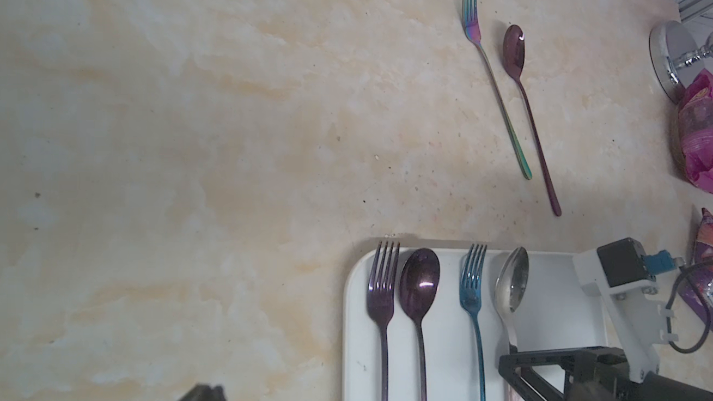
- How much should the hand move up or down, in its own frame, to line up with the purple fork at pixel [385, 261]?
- The gripper's vertical error to the purple fork at pixel [385, 261], expressed in its own frame, is 95 mm down.
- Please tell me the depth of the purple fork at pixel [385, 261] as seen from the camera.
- Close to 282 mm.
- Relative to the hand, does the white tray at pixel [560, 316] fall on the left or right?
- Going by the photo, right.
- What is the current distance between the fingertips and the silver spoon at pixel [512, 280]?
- Roughly 265 mm.
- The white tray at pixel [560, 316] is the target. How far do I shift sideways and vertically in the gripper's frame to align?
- To center the white tray at pixel [560, 316] on the tool axis, the gripper moves 184 mm to the right and 197 mm down.
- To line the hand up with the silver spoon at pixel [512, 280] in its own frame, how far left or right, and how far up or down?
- Move the gripper 121 mm to the right and 139 mm down.
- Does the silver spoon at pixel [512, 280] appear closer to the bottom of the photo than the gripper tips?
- No.
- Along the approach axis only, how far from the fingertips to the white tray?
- 208 mm ahead.
